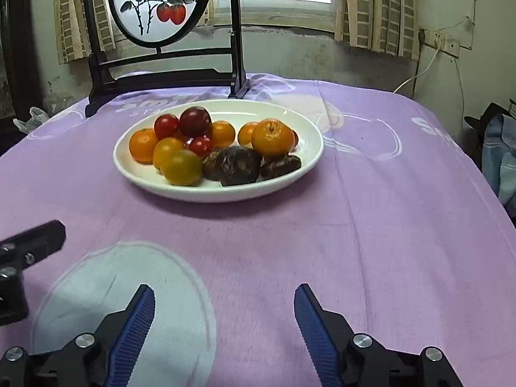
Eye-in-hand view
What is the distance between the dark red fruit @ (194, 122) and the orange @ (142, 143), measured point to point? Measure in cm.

6.6 centimetres

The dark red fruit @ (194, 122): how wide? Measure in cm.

3.7 centimetres

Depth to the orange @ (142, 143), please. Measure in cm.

28.9 centimetres

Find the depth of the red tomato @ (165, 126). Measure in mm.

290 millimetres

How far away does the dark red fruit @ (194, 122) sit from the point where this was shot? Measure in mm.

288 millimetres

